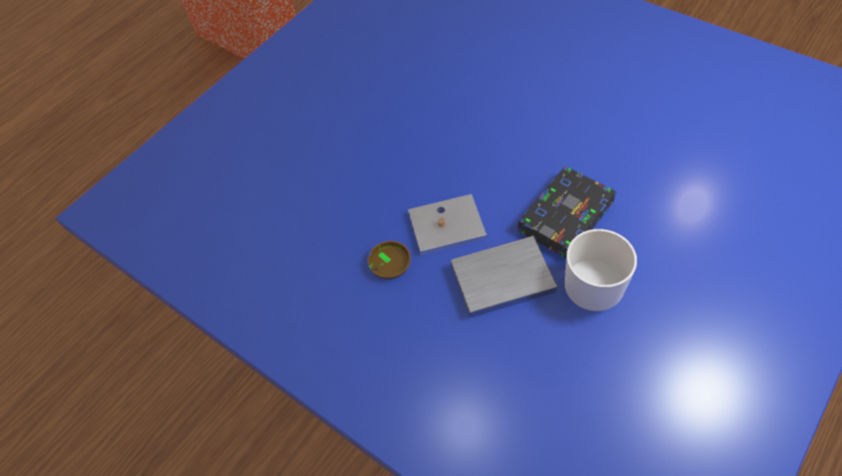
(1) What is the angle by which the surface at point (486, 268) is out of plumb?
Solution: 90°.
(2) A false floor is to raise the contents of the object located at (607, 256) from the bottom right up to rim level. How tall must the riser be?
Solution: 0.064 m.
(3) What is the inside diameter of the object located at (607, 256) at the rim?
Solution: 0.079 m.
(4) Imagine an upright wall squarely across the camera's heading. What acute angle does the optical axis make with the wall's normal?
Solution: 56°.
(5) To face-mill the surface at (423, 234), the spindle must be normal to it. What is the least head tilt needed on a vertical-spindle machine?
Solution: 0°.
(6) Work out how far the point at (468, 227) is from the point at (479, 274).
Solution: 0.081 m.
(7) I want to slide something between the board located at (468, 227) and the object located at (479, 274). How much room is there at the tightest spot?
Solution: 0.027 m.
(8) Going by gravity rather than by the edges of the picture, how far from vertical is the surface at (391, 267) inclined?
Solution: 90°.
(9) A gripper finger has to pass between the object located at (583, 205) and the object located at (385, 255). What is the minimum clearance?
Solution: 0.153 m.
